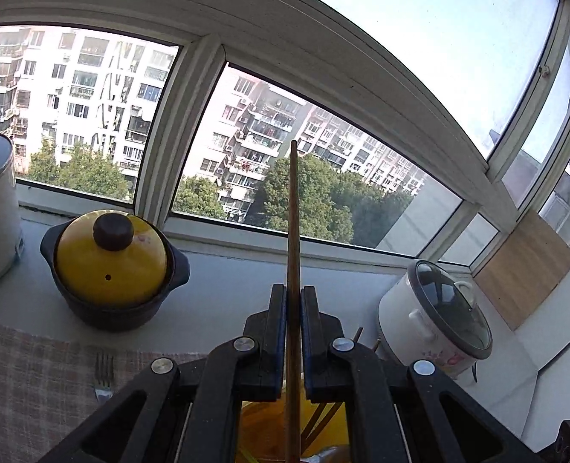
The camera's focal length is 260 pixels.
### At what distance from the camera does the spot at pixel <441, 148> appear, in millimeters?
The spot at pixel <441, 148> sits about 477mm away.

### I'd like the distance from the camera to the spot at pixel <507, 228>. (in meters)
I'd estimate 1.019m.

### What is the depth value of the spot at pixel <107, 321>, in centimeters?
23.8cm, roughly.

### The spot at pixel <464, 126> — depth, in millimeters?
It's roughly 557mm from the lens.

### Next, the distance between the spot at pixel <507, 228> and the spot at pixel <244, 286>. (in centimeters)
I'd say 136.6cm.

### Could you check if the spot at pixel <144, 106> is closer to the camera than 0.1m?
no

